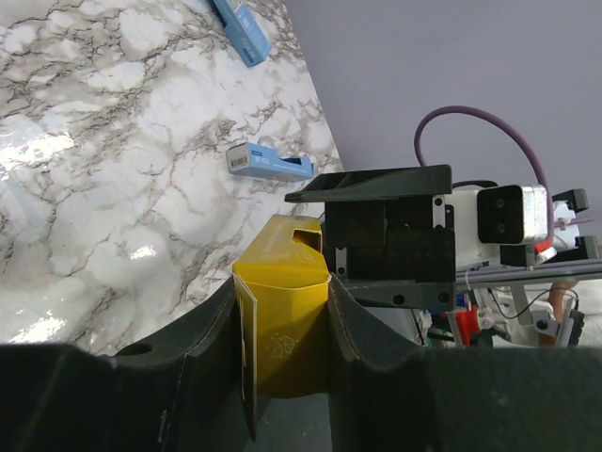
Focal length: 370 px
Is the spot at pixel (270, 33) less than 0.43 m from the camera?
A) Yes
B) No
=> B
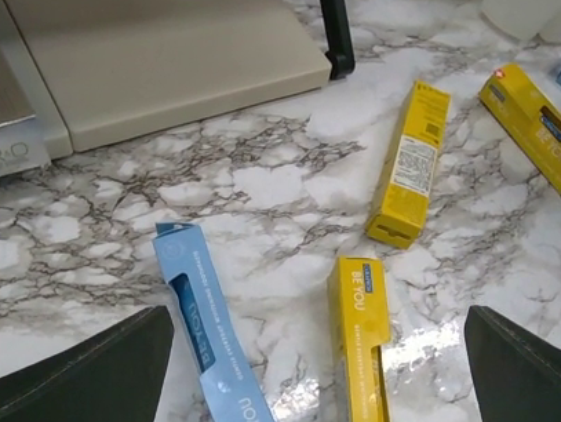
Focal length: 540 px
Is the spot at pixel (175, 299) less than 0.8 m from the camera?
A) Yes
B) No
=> A
